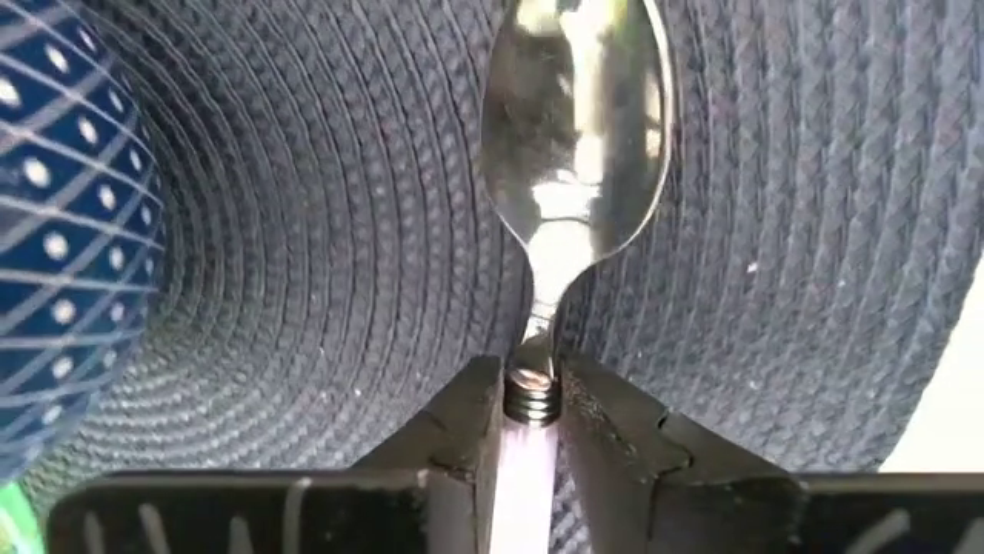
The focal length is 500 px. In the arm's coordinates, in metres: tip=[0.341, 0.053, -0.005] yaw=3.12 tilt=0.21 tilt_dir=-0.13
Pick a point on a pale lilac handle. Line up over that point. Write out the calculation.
Pale lilac handle: pixel (525, 485)
Spot straight below the gripper: (536, 365)
Error right in the picture ≈ 0.000 m
Error up in the picture ≈ -0.019 m
Picture right, in the arm's axes = (cos(yaw), sin(yaw)) = (cos(3.12), sin(3.12)) = (-1.000, 0.022)
Picture up, in the arm's axes = (-sin(yaw), cos(yaw)) = (-0.022, -1.000)
Move = error right × picture right + error up × picture up = 0.000 × (-1.000, 0.022) + (-0.019) × (-0.022, -1.000) = (0.000, 0.019) m
New position = tip + move = (0.341, 0.053) + (0.000, 0.019) = (0.341, 0.072) m
Length of the move = √(0.000² + 0.019²) = 0.019 m
Lined up already (within 0.02 m)? 0.019 < 0.02, so yes
